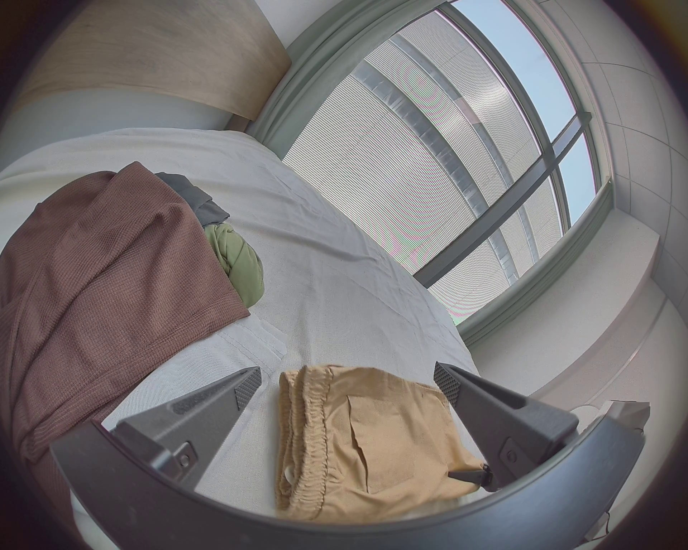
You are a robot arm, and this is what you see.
The scene depth at the point at (442,119) is 0.85 metres.
The scene depth at the point at (273,286) is 0.30 metres.
The scene depth at the point at (306,172) is 1.03 metres.
The scene depth at the point at (378,318) is 0.48 metres.
The scene depth at the point at (176,288) is 0.14 metres.
The scene depth at the point at (366,256) is 0.75 metres.
From the viewpoint of this photo, the point at (286,321) is 0.27 metres away.
In the real scene, the point at (366,256) and the point at (273,286) are separated by 0.51 metres, point to point.
